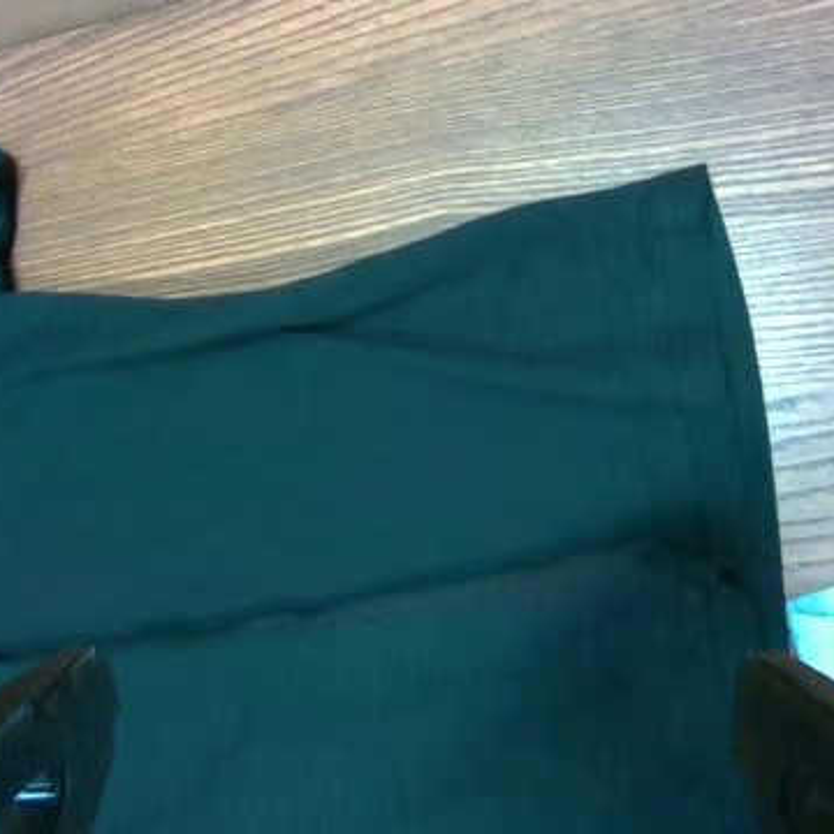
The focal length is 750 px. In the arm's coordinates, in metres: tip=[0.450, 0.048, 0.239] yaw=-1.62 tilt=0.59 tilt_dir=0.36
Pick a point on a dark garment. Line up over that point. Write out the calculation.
Dark garment: at (374, 489)
Spot straight below the gripper: (569, 553)
Gap right in the image ~ -0.090 m
Gap up in the image ~ 0.027 m
Image right, in the arm's axes = (cos(yaw), sin(yaw)) = (cos(-1.62), sin(-1.62)) = (-0.049, -0.999)
Image up, in the arm's axes = (-sin(yaw), cos(yaw)) = (0.999, -0.049)
Move = gap right * image right + gap up * image up = -0.090 * (-0.049, -0.999) + 0.027 * (0.999, -0.049) = (0.031, 0.089) m
New position = tip + move = (0.450, 0.048) + (0.031, 0.089) = (0.481, 0.137) m
Distance to move = sqrt(0.031**2 + 0.089**2) = 0.094 m
Lined up before the move (within 0.02 m)? 0.094 >= 0.02, so no
